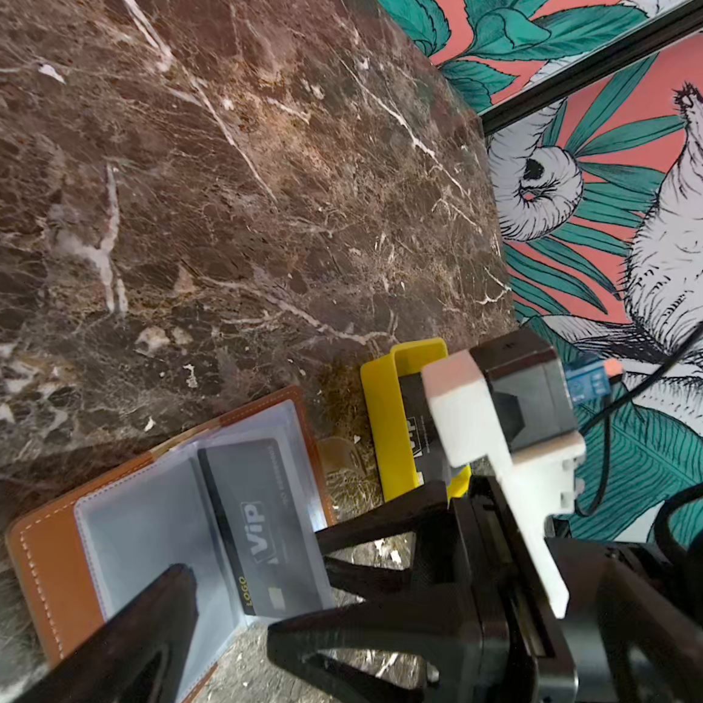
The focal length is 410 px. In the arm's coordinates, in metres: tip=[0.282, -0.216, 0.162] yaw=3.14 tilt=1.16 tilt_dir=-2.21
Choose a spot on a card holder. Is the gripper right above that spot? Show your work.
Card holder: pixel (47, 567)
Going straight down, the gripper lands at: (121, 558)
Gap right in the picture ≈ -0.026 m
Gap up in the picture ≈ -0.001 m
Picture right, in the arm's axes = (cos(yaw), sin(yaw)) = (cos(3.14), sin(3.14)) = (-1.000, 0.002)
Picture up, in the arm's axes = (-sin(yaw), cos(yaw)) = (-0.002, -1.000)
Move = gap right × picture right + gap up × picture up = -0.026 × (-1.000, 0.002) + (-0.001) × (-0.002, -1.000) = (0.026, 0.001) m
New position = tip + move = (0.282, -0.216) + (0.026, 0.001) = (0.308, -0.215) m
Length of the move = √(0.026² + 0.001²) = 0.026 m
Lined up (within 0.02 m)? 0.026 ≥ 0.02, so no
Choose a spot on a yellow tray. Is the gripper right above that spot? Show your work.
Yellow tray: pixel (388, 416)
Going straight down, the gripper lands at: (121, 558)
Gap right in the picture ≈ 0.164 m
Gap up in the picture ≈ 0.082 m
Picture right, in the arm's axes = (cos(yaw), sin(yaw)) = (cos(3.14), sin(3.14)) = (-1.000, 0.002)
Picture up, in the arm's axes = (-sin(yaw), cos(yaw)) = (-0.002, -1.000)
Move = gap right × picture right + gap up × picture up = 0.164 × (-1.000, 0.002) + 0.082 × (-0.002, -1.000) = (-0.164, -0.082) m
New position = tip + move = (0.282, -0.216) + (-0.164, -0.082) = (0.118, -0.298) m
Length of the move = √((-0.164)² + (-0.082)²) = 0.183 m
Lined up (within 0.02 m)? 0.183 ≥ 0.02, so no
